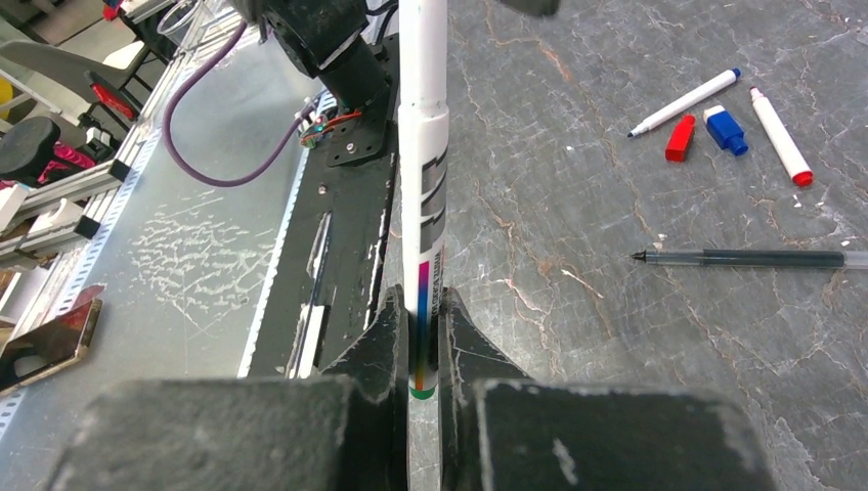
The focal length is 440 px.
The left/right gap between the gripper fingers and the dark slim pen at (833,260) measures 0.214 metres right.
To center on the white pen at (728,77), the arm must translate right.
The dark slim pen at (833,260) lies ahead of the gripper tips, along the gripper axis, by 0.059 metres.
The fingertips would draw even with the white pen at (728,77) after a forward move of 0.210 metres.
